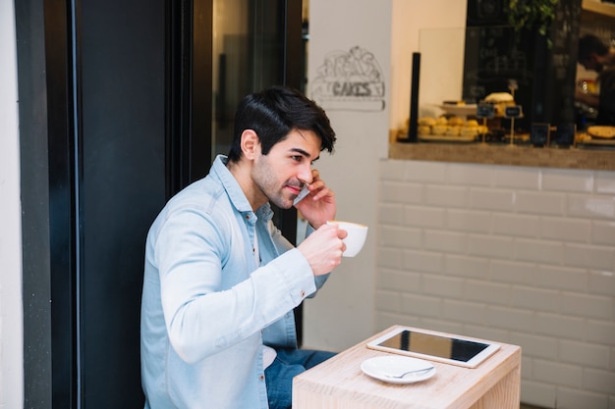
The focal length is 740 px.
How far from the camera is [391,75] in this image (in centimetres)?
414

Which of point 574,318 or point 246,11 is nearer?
point 246,11

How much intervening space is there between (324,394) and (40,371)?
2.31ft

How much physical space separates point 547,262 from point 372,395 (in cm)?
252

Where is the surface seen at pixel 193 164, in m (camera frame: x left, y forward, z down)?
(0.33, 2.13, -0.12)

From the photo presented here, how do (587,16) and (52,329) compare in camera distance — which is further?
(587,16)

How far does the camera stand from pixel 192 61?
6.88 feet

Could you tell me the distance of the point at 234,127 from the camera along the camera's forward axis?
2.16m

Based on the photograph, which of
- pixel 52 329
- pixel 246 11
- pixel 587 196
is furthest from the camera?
pixel 587 196

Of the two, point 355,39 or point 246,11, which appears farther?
point 355,39

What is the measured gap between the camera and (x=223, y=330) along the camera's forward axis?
1.60m

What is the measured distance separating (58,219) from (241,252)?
1.47 feet

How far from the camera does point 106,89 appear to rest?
72.5 inches

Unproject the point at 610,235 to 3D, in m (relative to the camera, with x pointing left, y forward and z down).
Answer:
(-1.48, 3.65, 0.15)

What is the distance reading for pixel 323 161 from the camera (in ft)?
14.3

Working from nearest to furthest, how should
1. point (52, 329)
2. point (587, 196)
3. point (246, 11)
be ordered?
point (52, 329) → point (246, 11) → point (587, 196)

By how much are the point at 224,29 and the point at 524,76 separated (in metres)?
2.34

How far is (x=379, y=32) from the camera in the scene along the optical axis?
4145 millimetres

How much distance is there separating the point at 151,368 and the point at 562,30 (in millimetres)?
3105

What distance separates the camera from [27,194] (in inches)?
68.2

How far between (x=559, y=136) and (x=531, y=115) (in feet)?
0.73

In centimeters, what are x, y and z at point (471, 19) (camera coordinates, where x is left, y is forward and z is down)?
(-98, 445, -111)

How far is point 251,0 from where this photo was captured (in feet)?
7.89
